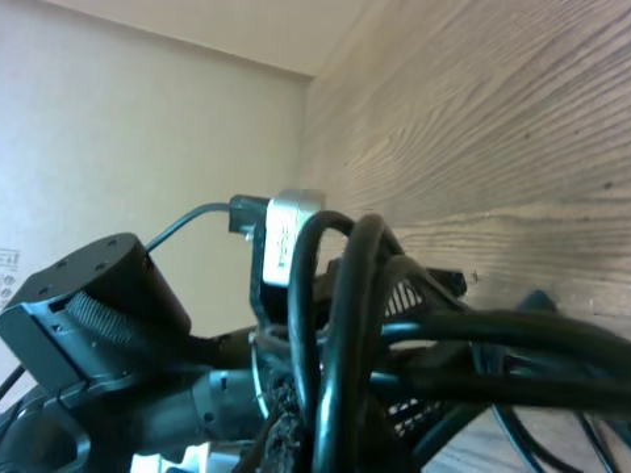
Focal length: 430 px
Roughly how far is the cardboard box at (78,132) from the spot at pixel (88,381) in the actual scene? roughly 32.7 inches
Roughly how far is the spot at pixel (521,301) from the spot at pixel (149,382) in the actual scene? roughly 9.8 inches
Roughly how far is the spot at pixel (609,172) from the spot at pixel (607,312) in the actual scene? roughly 3.3 inches
Roughly how far is the spot at pixel (128,229) from the spot at pixel (513,423) in the actual scene? roughly 32.5 inches
Checking: how far is the cardboard box at (78,132) from my camera right now? The cardboard box at (78,132) sits about 35.4 inches away.
Relative to the camera, is the spot at pixel (521,301) farther off than the spot at pixel (609,172)? Yes
Work out how far the spot at pixel (128,229) is from the camera's viewpoint. Estimated at 35.7 inches.
